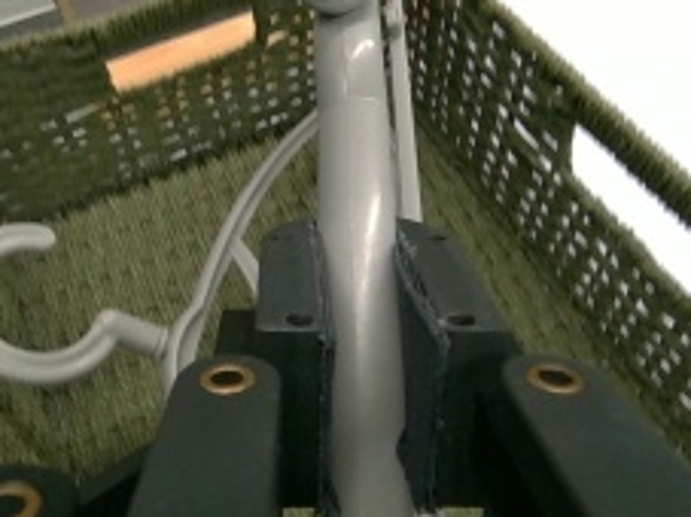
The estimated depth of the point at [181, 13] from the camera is 30.7 centimeters.
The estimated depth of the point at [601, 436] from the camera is 6.6 centimeters.
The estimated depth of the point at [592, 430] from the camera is 6.6 centimeters.
